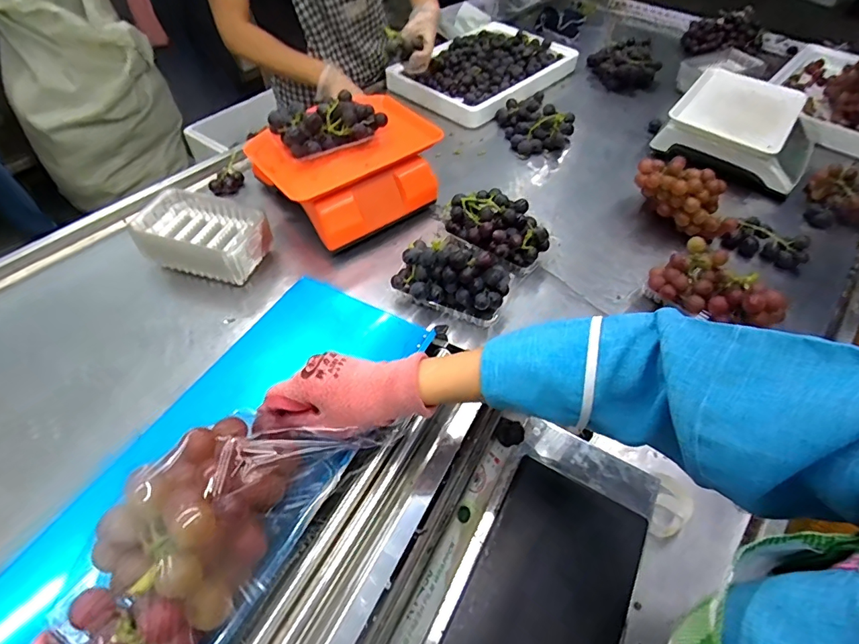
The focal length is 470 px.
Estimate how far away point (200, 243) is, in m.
0.721
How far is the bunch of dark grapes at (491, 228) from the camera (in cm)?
79.5
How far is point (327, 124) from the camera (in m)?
0.745
